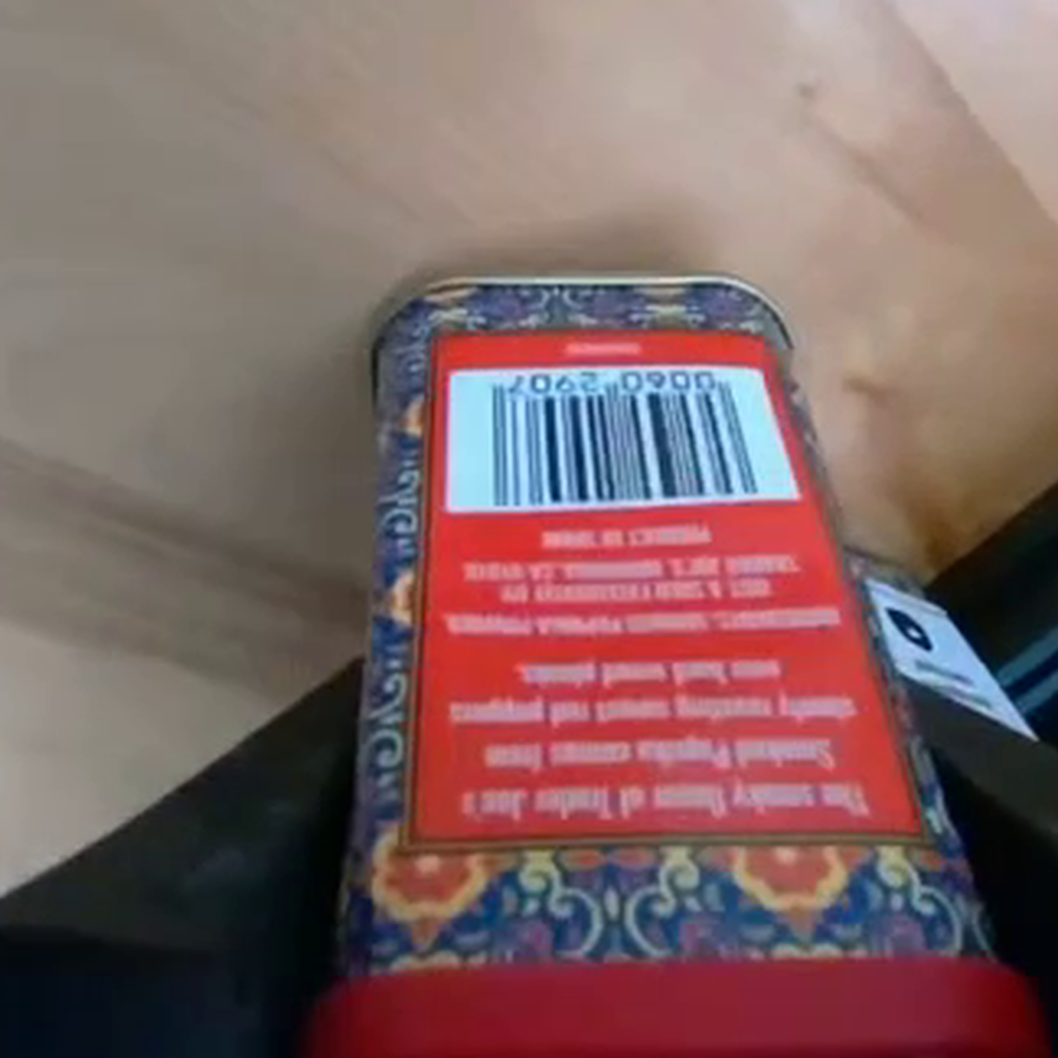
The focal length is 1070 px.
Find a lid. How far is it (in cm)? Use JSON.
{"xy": [729, 1030], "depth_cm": 6.0}
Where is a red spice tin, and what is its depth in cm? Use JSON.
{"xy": [664, 922], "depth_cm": 6.4}
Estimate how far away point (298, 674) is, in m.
0.162
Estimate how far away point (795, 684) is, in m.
0.077
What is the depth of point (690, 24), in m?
0.108
